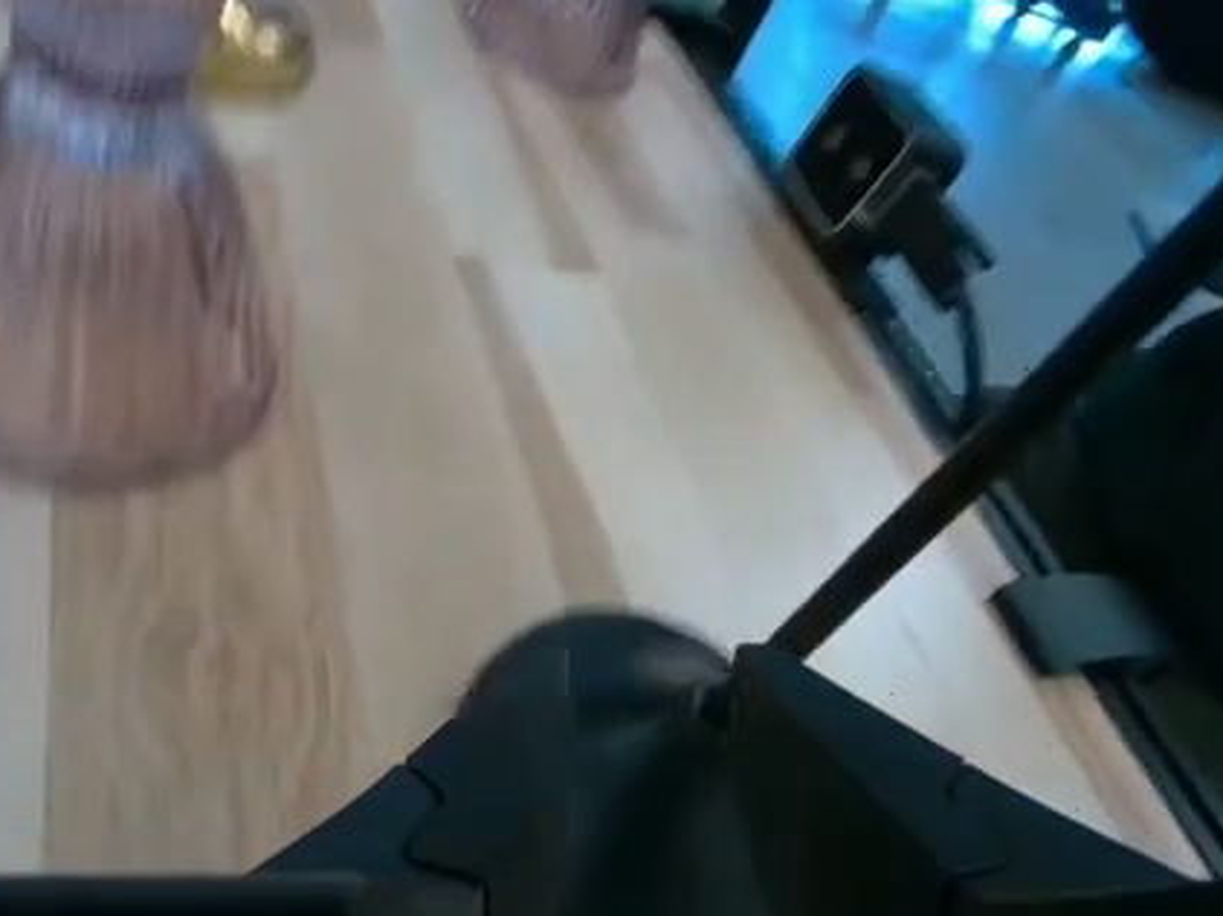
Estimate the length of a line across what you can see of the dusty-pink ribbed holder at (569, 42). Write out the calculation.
Real span ~ 5.9 cm
Opposite edges: (482, 47), (639, 47)
Apparent span = 639 - 482 = 157 px
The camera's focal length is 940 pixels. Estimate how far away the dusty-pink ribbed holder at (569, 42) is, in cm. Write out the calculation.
Depth = focal length * real span / apparent span = 940 * 5.9 / 157 = 35.3 cm
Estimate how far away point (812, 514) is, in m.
0.24
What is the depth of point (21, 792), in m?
0.13
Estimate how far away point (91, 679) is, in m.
0.14
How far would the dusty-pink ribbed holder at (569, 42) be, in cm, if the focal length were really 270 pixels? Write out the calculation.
Depth = focal length * real span / apparent span = 270 * 5.9 / 157 = 10.1 cm
